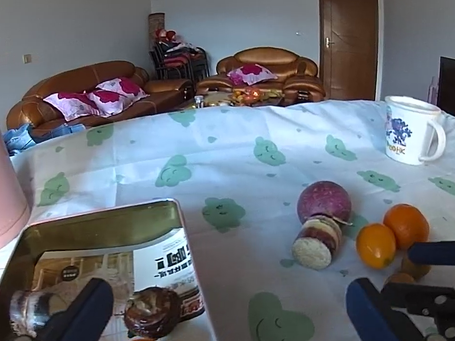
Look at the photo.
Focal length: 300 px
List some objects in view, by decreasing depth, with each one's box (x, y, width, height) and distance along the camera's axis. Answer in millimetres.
1. brown leather sofa: [197, 47, 128, 56], 3326 mm
2. pink floral pillow: [227, 64, 49, 22], 3311 mm
3. brown leather sofa: [6, 61, 187, 73], 3085 mm
4. white mug: [385, 96, 61, 69], 377 mm
5. purple round vegetable: [297, 181, 55, 42], 252 mm
6. orange fruit: [383, 204, 46, 45], 222 mm
7. orange fruit: [356, 223, 41, 46], 217 mm

